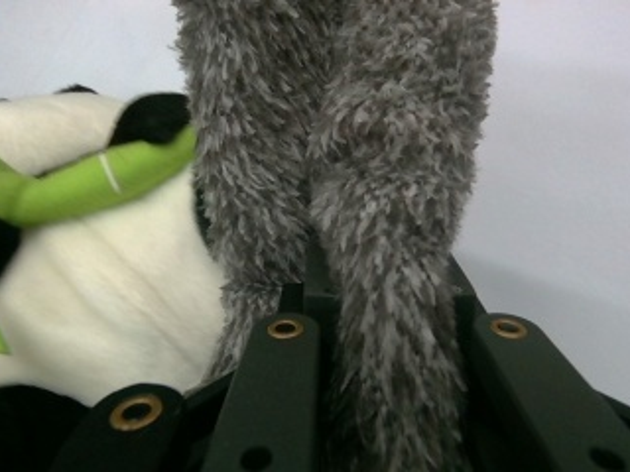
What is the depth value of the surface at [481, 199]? 20.3 centimetres
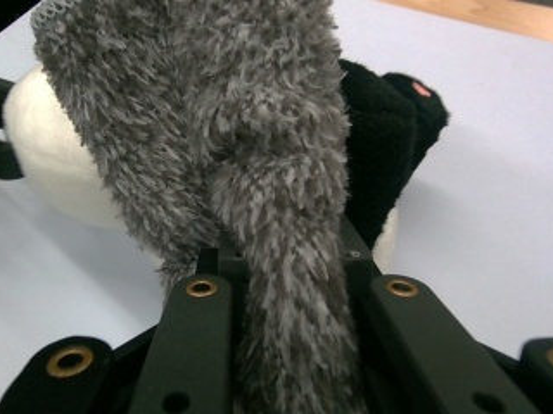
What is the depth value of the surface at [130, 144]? 9.3 centimetres
